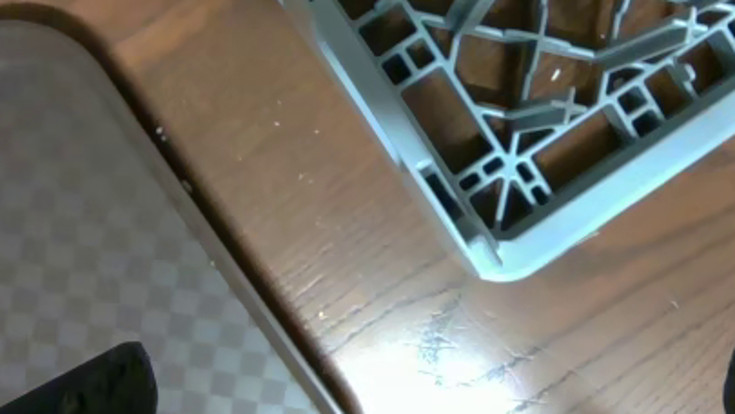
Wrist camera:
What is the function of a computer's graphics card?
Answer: A graphics card processes and renders images for output to a display.
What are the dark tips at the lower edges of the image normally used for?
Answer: Gripping and holding objects
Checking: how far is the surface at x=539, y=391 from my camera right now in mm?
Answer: 304 mm
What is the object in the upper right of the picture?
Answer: A grey, open lattice-like frame
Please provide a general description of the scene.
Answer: The photo shows a close view of a brown wood-grain surface scattered with small pale specks. A grey lattice-like frame occupies the upper right, and a flat item with a checkered pattern and a raised rim lies along the left. Dark gripper tips are partly visible at the lower edges, and a bright reflection appears near the bottom.
